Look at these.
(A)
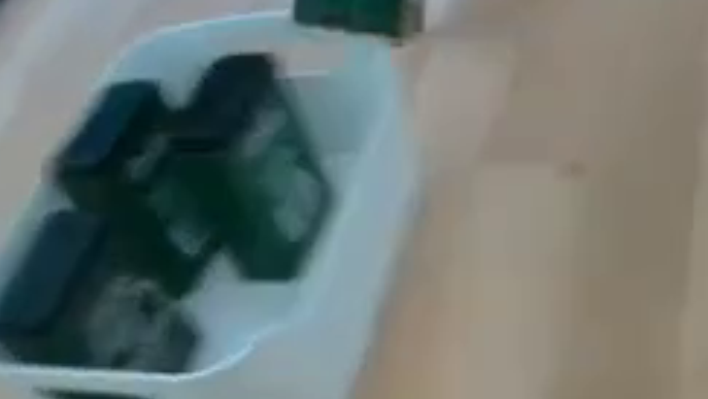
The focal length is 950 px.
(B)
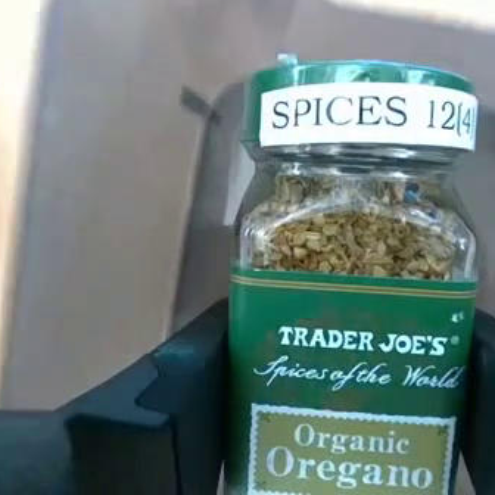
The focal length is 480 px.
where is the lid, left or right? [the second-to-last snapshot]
left

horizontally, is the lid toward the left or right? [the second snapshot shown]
right

